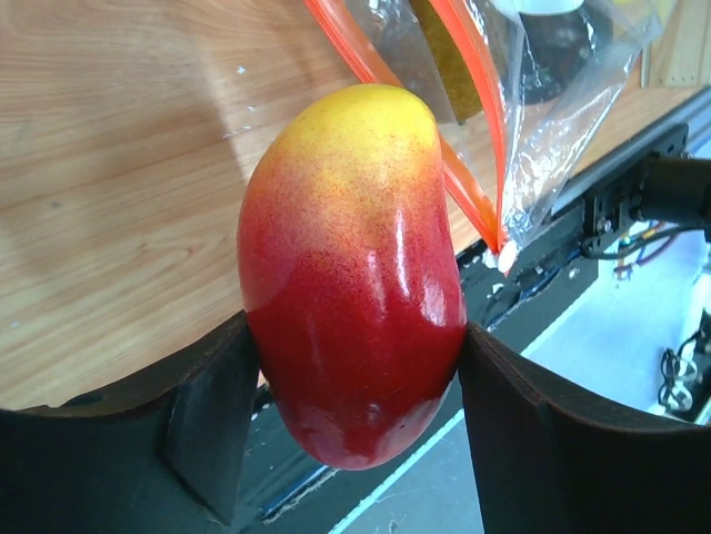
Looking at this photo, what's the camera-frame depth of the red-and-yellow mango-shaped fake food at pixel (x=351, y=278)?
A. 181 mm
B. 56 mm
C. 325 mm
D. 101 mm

D

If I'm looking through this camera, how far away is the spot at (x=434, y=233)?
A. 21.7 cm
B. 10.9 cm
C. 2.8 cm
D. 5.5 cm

B

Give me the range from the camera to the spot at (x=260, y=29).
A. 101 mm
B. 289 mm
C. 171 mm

C

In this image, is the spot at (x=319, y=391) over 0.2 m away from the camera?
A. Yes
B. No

B

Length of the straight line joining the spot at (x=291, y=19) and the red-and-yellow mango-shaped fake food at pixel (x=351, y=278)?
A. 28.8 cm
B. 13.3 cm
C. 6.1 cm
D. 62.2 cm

B

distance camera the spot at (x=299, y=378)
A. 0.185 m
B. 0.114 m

B

